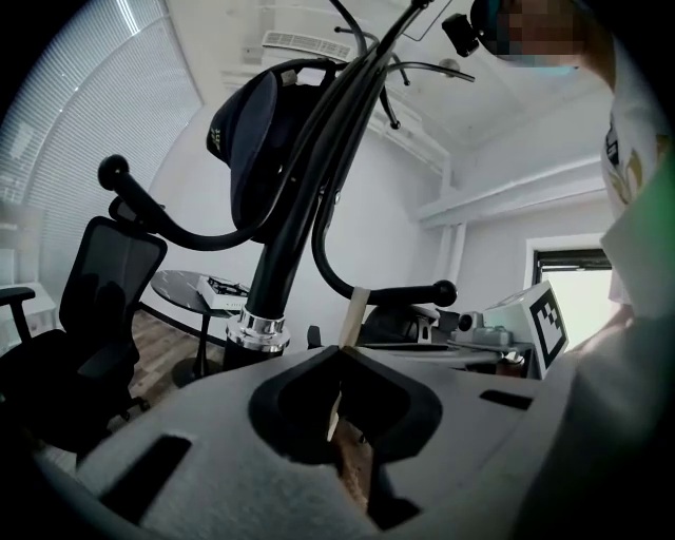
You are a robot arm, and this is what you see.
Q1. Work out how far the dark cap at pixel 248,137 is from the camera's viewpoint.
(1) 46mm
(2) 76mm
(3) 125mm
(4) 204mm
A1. 2

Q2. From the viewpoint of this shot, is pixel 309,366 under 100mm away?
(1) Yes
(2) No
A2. 1

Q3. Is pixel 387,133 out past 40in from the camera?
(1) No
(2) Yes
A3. 2

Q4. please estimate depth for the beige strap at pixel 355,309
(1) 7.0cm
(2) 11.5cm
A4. 2

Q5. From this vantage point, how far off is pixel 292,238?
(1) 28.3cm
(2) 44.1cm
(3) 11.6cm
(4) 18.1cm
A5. 3

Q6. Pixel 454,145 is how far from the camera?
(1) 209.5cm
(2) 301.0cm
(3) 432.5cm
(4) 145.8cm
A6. 4

